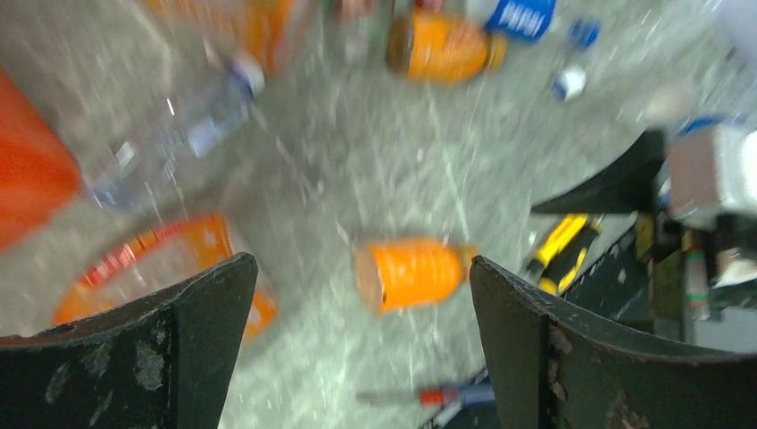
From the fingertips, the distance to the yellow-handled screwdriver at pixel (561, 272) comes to 33.5 cm.
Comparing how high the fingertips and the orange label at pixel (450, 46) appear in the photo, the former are lower.
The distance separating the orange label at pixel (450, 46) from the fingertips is 29.4 cm.
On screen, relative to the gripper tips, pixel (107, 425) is lower.
